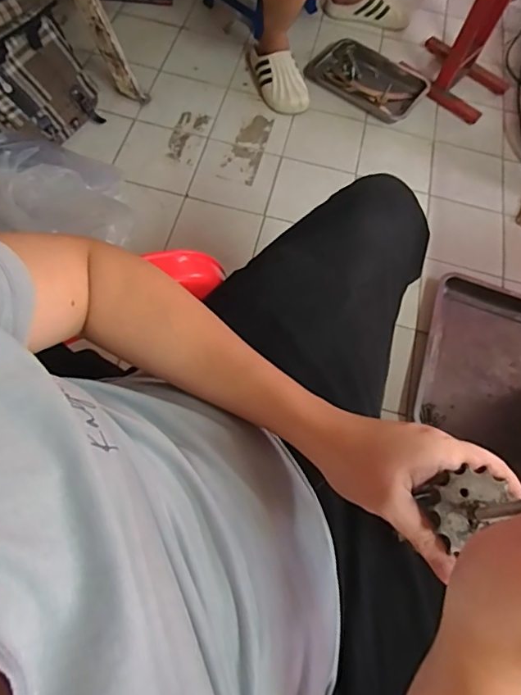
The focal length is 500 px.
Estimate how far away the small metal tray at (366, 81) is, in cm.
146.3
